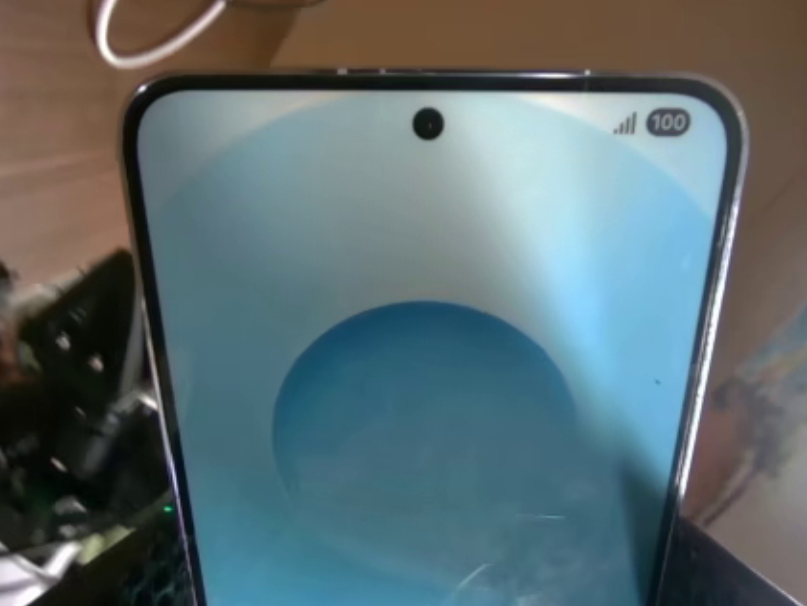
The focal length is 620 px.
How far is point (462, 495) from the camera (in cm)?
8.5
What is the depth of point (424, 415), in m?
0.081
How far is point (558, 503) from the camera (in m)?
0.085
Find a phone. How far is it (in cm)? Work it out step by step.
Location: (434, 238)
Edge pixels: (156, 369), (706, 369)
Size in the image = 706 - 156 = 550 px
True size ≈ 7.0 cm
Distance from the camera = focal length * true size / size in the image = 620 * 7.0 / 550 = 7.9 cm
